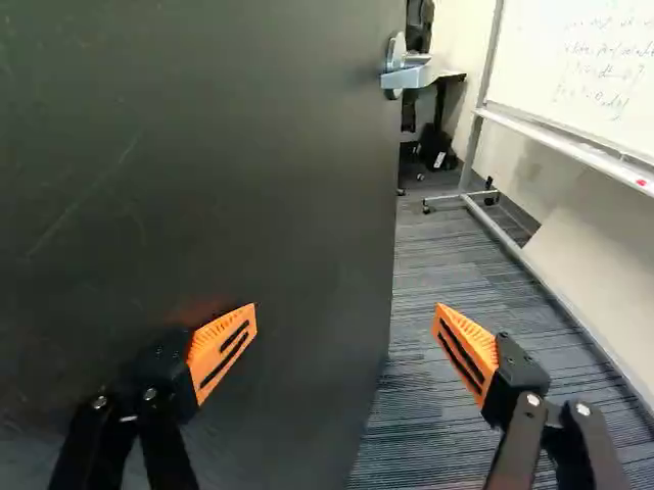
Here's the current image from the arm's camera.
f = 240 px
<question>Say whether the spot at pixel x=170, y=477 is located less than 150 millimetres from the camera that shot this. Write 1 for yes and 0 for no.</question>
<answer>1</answer>
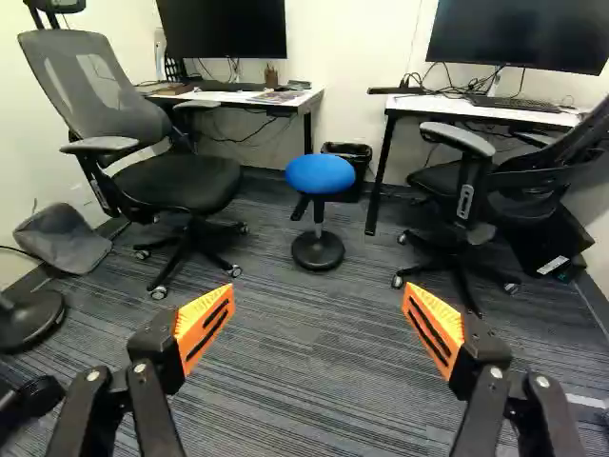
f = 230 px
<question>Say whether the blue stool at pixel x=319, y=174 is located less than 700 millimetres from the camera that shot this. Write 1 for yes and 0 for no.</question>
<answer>0</answer>
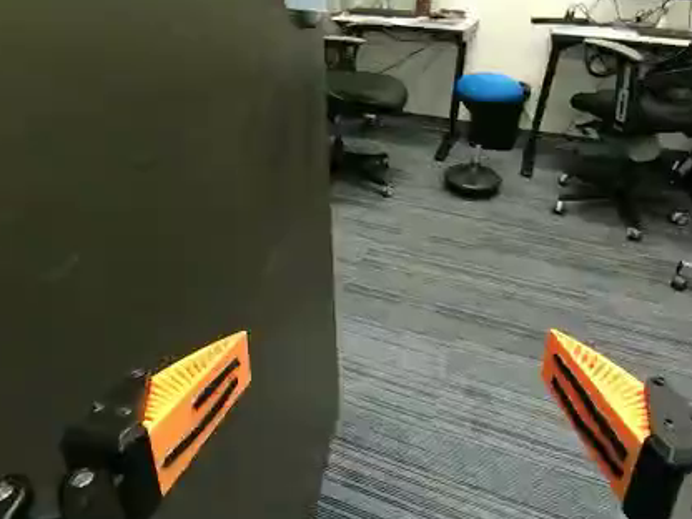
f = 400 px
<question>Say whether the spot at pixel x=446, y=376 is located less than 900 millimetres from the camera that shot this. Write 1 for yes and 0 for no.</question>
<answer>0</answer>
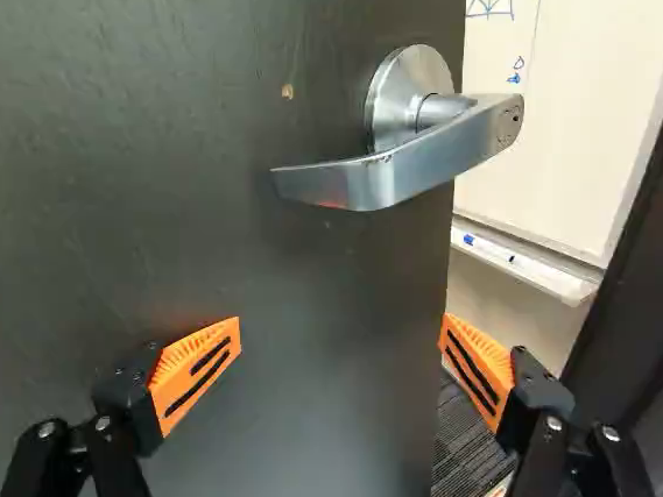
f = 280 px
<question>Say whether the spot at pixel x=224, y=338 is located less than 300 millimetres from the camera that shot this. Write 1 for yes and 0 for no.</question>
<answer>1</answer>
